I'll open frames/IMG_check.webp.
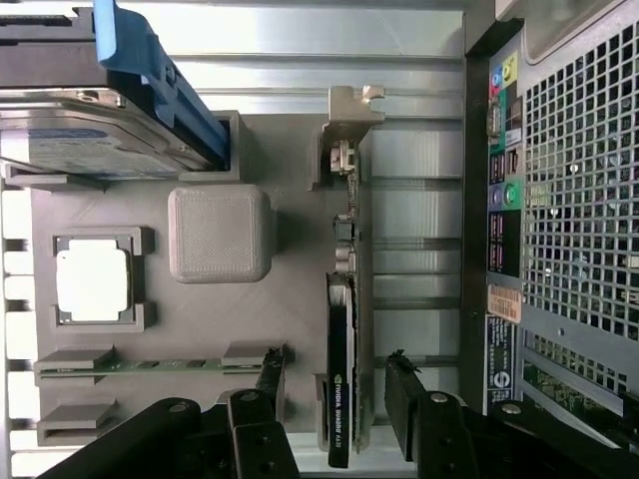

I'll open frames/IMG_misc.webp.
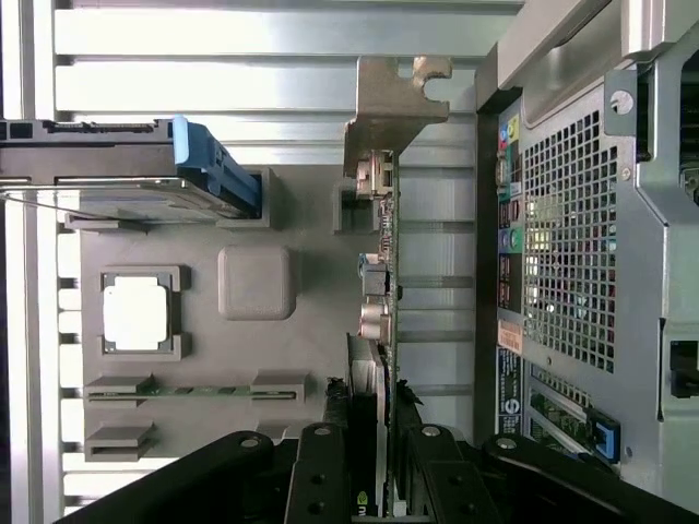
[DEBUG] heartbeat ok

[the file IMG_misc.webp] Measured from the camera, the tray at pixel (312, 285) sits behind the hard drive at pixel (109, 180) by 15cm.
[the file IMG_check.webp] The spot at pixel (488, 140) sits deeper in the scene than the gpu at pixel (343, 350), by 6cm.
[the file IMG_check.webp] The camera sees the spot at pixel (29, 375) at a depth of 26cm.
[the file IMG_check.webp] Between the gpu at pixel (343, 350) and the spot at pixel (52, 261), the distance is 19cm.
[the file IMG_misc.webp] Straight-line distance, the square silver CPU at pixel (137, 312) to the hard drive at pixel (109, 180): 16cm.
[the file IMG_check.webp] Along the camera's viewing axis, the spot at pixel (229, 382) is 25cm out.
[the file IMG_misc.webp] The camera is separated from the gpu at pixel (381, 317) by 15cm.
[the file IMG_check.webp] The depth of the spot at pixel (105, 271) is 24cm.
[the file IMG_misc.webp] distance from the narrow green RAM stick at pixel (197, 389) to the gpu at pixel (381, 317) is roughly 20cm
